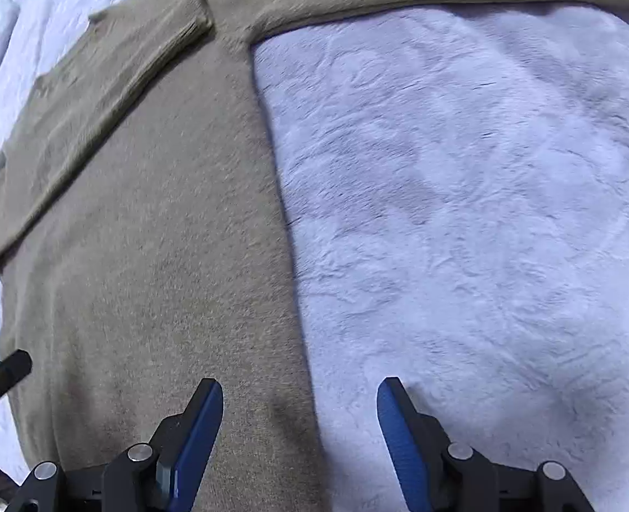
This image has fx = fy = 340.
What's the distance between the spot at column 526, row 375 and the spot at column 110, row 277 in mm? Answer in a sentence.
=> The actual distance between the spot at column 526, row 375 and the spot at column 110, row 277 is close to 236 millimetres.
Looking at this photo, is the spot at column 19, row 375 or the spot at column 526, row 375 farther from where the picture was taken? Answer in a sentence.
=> Between the spot at column 19, row 375 and the spot at column 526, row 375, the object deeper in the scene is the spot at column 19, row 375.
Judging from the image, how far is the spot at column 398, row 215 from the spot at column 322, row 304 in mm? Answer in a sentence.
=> Taking depth into account, the spot at column 398, row 215 and the spot at column 322, row 304 are 49 millimetres apart.
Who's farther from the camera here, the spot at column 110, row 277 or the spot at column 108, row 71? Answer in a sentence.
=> Between the spot at column 110, row 277 and the spot at column 108, row 71, the object deeper in the scene is the spot at column 108, row 71.
